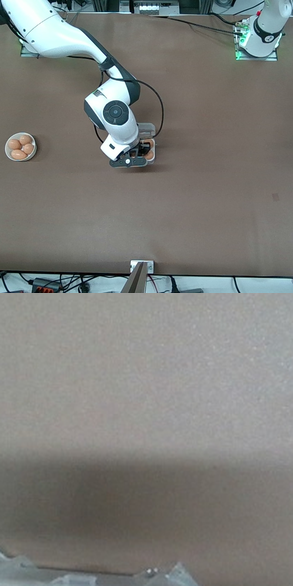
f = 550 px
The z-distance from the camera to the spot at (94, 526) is 0.21 meters.
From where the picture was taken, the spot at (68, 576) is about 0.18 meters away.
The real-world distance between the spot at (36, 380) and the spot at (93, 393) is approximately 0.02 meters.
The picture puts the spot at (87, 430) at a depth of 0.21 meters.
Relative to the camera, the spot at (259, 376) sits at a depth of 0.20 meters.
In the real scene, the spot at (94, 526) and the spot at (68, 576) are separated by 0.03 meters, point to point.
